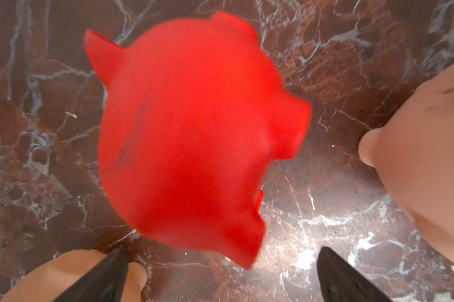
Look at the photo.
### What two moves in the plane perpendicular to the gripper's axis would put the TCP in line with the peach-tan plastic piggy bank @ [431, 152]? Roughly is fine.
right 10 cm; up 5 cm

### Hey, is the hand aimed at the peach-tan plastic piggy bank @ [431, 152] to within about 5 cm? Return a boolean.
false

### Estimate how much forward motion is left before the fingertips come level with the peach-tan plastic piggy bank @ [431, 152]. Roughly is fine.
2 cm

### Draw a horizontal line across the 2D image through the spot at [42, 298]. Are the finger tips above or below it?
above

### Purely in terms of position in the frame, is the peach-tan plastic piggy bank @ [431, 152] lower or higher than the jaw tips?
higher

